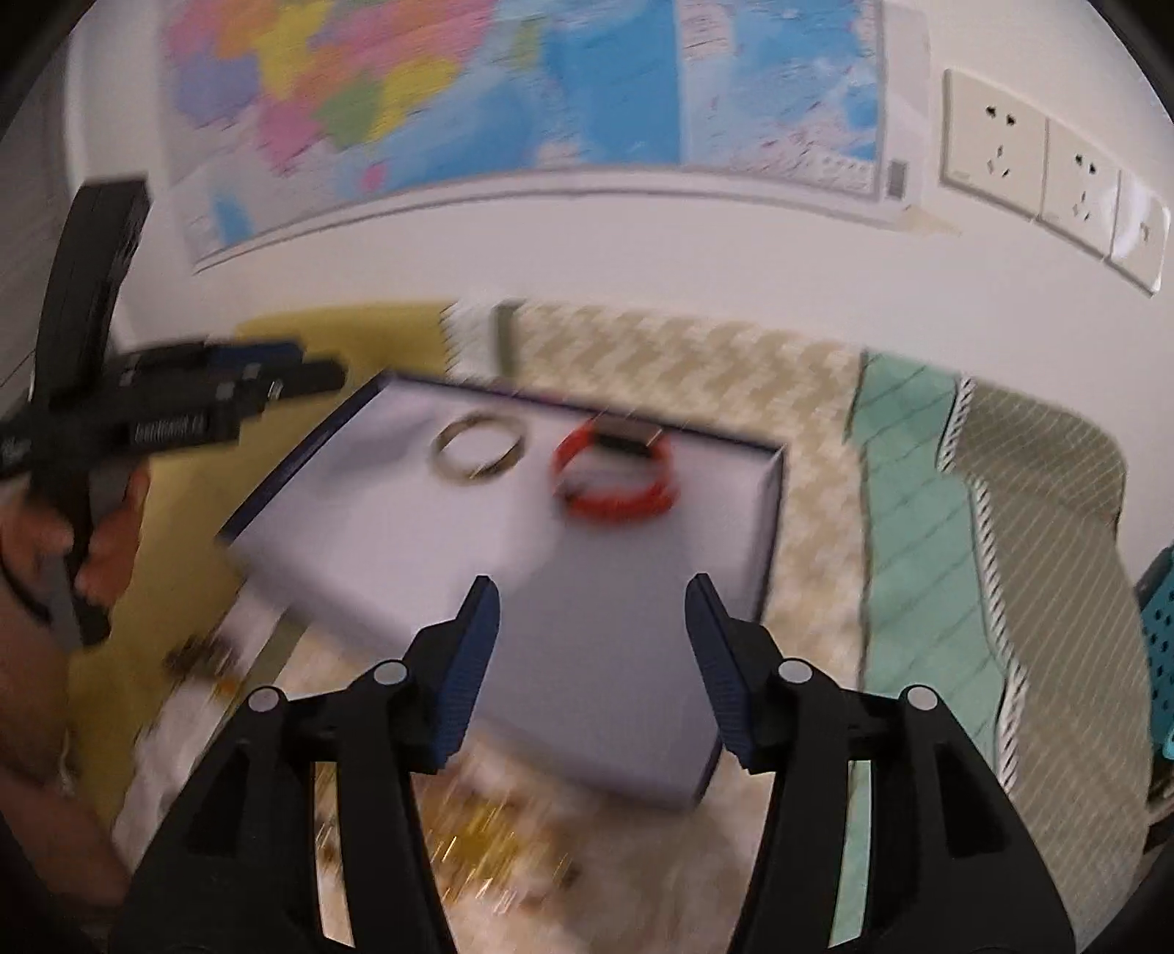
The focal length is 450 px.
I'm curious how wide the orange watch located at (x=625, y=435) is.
Best guess: 6.7 centimetres.

